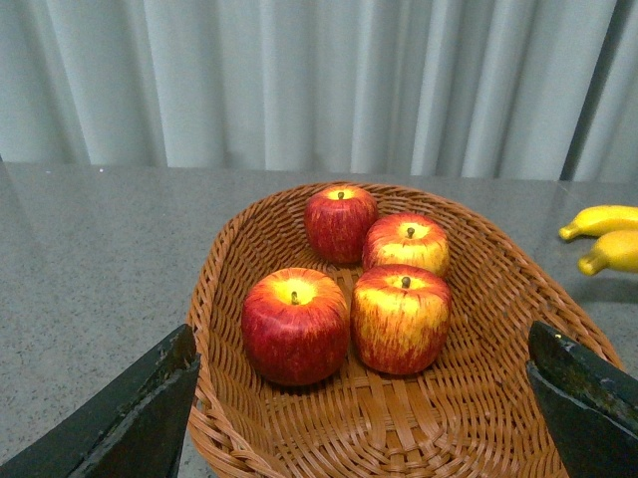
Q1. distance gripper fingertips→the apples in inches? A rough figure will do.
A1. Roughly 6 in.

